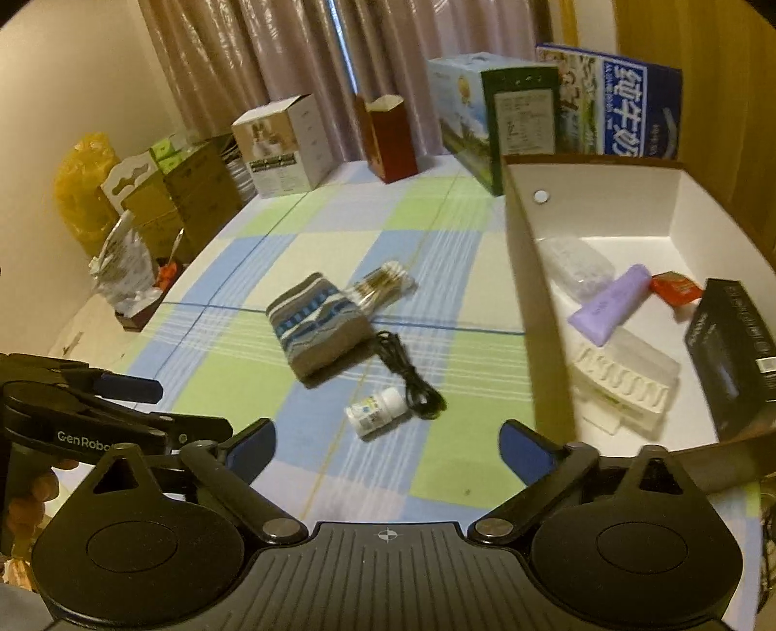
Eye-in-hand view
If the robot picked up the purple tube and carried it to the brown box located at (386, 137), would that object end up farther from the camera or closer to it than where it started? Answer: farther
For grasp planning: is the width of the small white bottle less than 1.4 cm? True or false? Answer: false
Does the small white bottle lie closer to the camera than the brown box located at (386, 137), or farther from it? Answer: closer
To put the small white bottle where the purple tube is, should it go right or left in the photo? Answer: right
Keeping the purple tube where it is, which way must the brown box located at (386, 137) be moved to reach it, right or left? Answer: right
Which direction in the image, down or up, should the brown box located at (386, 137) be moved toward the purple tube? Answer: down
To be placed on the small white bottle, does the brown box located at (386, 137) have to go down or up in the frame? Answer: down
